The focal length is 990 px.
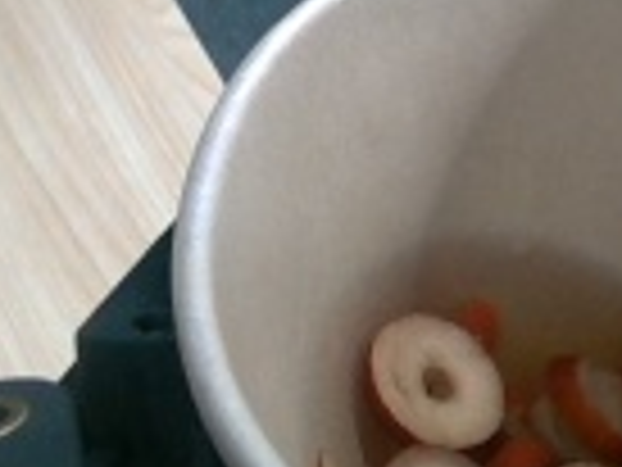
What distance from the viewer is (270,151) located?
85 millimetres

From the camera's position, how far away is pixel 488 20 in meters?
0.100

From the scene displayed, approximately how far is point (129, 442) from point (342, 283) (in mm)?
29

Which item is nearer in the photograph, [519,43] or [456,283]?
[519,43]

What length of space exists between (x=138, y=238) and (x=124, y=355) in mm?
381

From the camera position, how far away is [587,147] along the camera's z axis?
0.116m

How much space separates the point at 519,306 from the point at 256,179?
2.25 inches

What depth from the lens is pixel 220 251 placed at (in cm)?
7.6

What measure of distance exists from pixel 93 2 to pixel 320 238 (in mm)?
450

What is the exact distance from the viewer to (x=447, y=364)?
0.106m

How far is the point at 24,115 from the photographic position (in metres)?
0.455

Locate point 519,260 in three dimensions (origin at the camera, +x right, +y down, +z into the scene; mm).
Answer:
(27, 4, 126)

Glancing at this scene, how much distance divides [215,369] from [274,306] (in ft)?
0.064

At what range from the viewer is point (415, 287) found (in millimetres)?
118

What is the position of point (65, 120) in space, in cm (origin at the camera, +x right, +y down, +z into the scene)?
(-10.4, -5.1, 46.5)

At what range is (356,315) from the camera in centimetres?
10.5

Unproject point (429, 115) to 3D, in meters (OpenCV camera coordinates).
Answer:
(0.012, -0.012, 0.104)

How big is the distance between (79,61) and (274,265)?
0.422 meters

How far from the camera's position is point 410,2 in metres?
0.093
